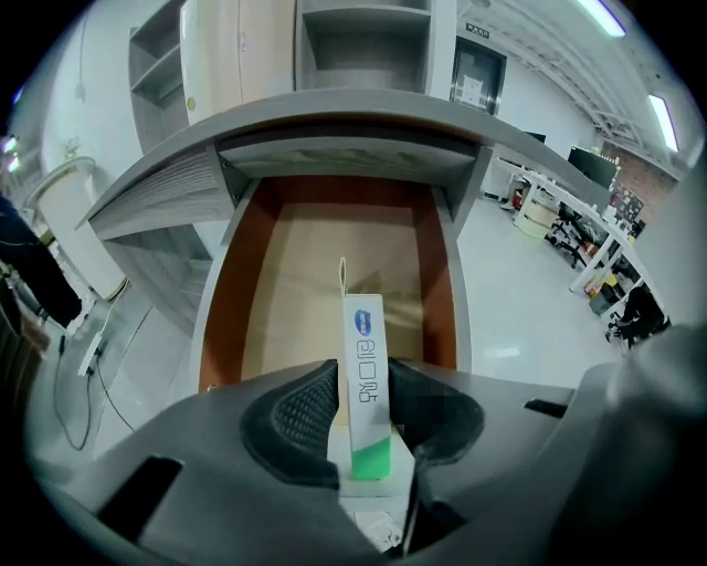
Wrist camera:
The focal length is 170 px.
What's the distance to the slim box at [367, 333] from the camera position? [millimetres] 92 millimetres
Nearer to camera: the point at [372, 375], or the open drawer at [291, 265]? the point at [372, 375]
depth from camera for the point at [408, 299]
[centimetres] 15.9 centimetres
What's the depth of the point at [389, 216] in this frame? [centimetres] 19.9 centimetres
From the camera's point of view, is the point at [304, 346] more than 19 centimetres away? no
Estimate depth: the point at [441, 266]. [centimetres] 12.4 centimetres
